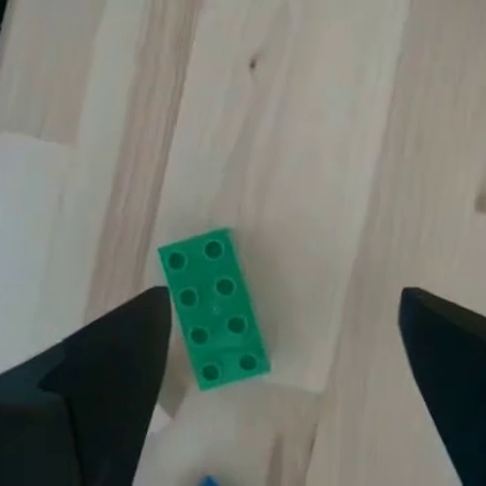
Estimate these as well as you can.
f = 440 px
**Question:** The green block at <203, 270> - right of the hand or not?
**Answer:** No.

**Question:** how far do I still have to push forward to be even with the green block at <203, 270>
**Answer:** 0.064m or so.

